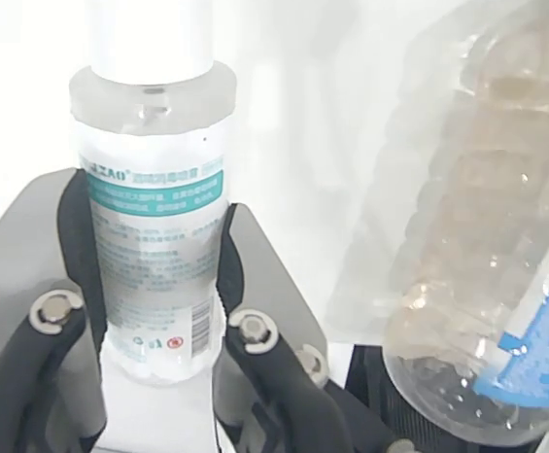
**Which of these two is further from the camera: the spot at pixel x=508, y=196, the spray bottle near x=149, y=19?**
The spot at pixel x=508, y=196 is the farther one.

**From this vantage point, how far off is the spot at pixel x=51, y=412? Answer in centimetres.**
I'd say 7.8 centimetres.

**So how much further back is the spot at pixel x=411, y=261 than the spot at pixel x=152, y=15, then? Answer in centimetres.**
Depth difference is 13.4 centimetres.

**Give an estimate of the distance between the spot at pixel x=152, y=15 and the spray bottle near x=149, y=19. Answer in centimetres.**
They're about 0.1 centimetres apart.

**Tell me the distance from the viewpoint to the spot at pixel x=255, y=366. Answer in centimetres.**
About 9.0 centimetres from the camera.

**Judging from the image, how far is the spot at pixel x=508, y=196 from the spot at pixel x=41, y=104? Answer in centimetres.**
16.1 centimetres

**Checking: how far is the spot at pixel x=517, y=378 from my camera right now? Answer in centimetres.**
About 16.9 centimetres.

